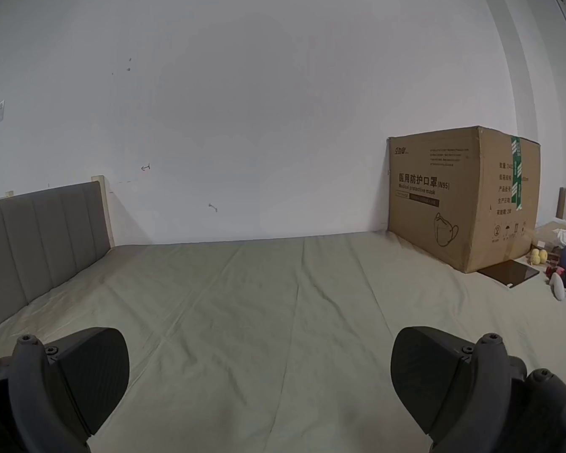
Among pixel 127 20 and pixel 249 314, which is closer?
pixel 249 314

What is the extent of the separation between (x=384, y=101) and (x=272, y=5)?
0.789 metres

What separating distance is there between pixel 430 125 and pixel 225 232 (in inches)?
51.42

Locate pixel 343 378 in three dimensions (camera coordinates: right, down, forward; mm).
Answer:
(112, 268, 362)

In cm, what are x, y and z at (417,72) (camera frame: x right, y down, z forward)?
(80.7, -86.8, 106.1)

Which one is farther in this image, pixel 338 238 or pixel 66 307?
pixel 338 238

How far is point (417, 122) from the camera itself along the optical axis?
1144 millimetres

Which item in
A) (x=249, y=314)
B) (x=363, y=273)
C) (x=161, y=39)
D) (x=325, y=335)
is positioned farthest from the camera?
(x=161, y=39)

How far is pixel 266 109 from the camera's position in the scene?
1.037 metres

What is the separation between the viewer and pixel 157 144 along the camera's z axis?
100.4 cm

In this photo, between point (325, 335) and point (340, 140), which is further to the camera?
point (340, 140)

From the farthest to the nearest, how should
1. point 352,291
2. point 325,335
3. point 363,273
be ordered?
point 363,273 → point 352,291 → point 325,335

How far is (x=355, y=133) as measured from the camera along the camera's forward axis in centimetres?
112.2

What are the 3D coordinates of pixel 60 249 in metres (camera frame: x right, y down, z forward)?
(-0.845, 0.104, 0.646)

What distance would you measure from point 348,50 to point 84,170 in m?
1.551

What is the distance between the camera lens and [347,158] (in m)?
1.150

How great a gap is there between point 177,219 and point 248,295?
66.6 cm

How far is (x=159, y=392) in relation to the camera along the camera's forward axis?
31.1 cm

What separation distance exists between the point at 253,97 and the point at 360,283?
0.919 m

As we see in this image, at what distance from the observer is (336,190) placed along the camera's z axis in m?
1.184

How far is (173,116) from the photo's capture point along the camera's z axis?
98.2cm

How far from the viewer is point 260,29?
0.918 meters

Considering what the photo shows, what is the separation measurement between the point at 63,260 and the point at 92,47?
45.82 inches
